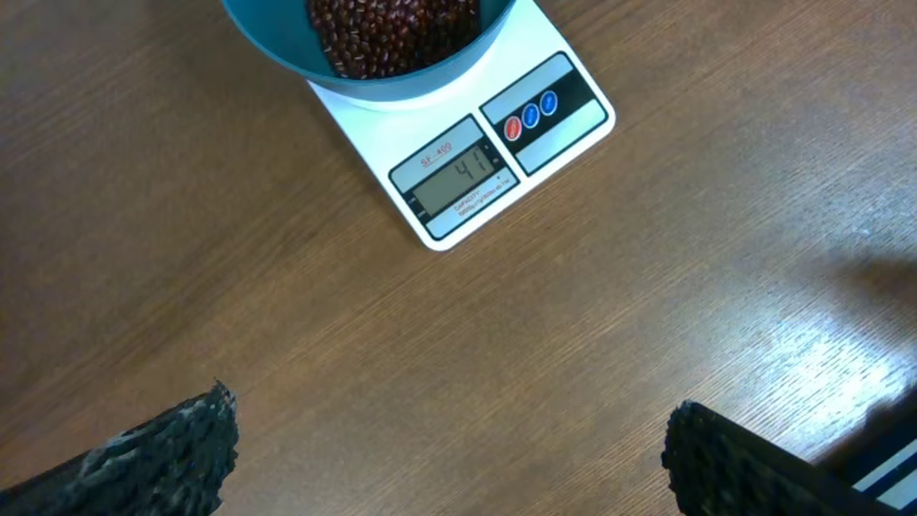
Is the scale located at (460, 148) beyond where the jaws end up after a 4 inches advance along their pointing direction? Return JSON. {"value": true}
